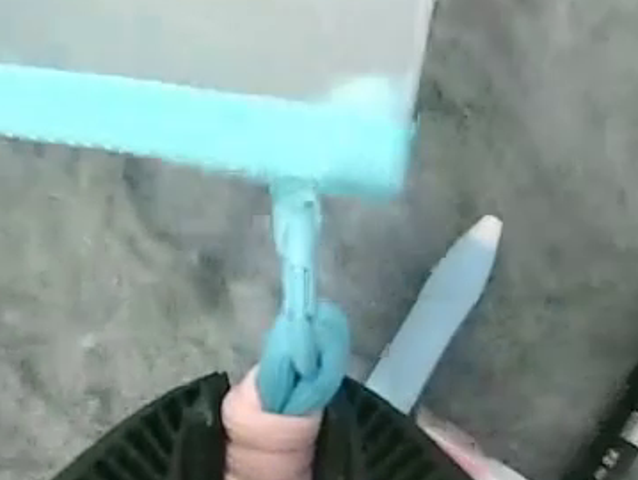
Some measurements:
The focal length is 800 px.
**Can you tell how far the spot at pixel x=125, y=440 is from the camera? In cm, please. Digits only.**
11.0

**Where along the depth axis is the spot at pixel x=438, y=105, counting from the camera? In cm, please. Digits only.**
17.3

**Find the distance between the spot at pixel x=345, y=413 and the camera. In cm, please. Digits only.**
12.1

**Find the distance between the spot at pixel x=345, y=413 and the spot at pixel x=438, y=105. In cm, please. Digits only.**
7.9

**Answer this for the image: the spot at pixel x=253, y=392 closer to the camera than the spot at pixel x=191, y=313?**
yes

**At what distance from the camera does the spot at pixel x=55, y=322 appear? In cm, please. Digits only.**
17.6

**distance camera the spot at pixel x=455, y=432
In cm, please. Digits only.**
17.9

